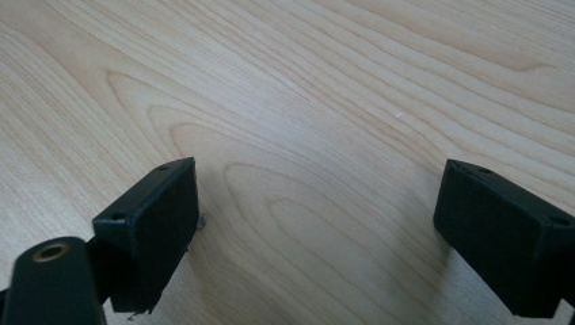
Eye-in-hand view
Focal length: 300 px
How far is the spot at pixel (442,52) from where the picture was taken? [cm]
Maybe 13.8 centimeters.

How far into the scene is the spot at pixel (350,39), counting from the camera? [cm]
Approximately 14.2 centimeters.

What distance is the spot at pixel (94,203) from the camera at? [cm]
The depth is 10.4 centimeters.

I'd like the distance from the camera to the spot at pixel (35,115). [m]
0.122 meters or so.

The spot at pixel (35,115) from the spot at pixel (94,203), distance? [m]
They're about 0.053 meters apart.

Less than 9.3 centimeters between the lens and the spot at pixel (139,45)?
no

